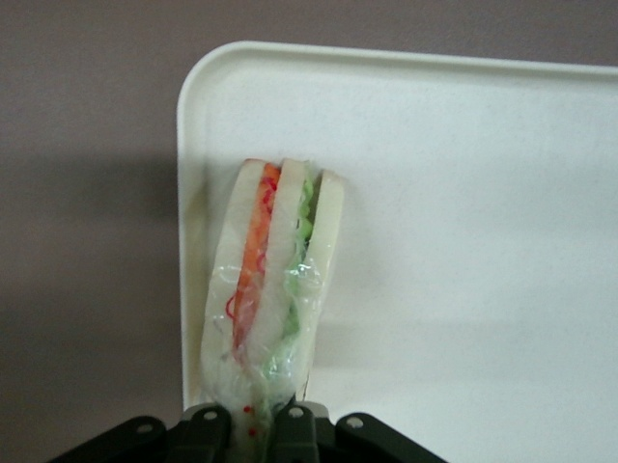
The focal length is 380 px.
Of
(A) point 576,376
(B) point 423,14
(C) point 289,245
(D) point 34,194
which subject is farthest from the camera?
(A) point 576,376

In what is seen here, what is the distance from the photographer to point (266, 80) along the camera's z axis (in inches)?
7.26

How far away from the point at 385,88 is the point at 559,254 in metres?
0.13

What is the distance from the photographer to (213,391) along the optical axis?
127 mm

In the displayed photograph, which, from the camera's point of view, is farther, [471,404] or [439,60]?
[471,404]

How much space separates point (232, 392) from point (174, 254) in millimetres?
104

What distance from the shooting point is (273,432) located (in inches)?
4.63

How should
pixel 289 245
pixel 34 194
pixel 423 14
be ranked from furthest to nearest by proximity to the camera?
pixel 34 194, pixel 423 14, pixel 289 245

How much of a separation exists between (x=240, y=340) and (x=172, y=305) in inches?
3.94

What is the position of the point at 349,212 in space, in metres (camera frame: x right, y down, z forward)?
(0.020, -0.012, 0.199)

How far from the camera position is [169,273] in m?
0.21

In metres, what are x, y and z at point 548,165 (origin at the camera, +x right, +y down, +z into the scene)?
(0.123, -0.037, 0.193)

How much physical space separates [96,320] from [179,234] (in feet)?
0.24

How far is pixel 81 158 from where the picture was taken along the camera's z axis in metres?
0.20

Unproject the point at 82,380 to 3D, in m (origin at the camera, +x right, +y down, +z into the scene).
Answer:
(-0.139, 0.088, 0.226)

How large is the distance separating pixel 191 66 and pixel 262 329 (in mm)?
135

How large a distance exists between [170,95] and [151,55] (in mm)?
20

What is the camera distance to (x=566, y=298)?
210 millimetres

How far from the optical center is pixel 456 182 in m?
0.20

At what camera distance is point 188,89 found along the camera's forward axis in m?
0.18

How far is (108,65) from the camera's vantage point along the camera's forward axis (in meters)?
0.18

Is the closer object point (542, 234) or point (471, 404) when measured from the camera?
point (542, 234)

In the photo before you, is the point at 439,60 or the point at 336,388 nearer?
the point at 439,60
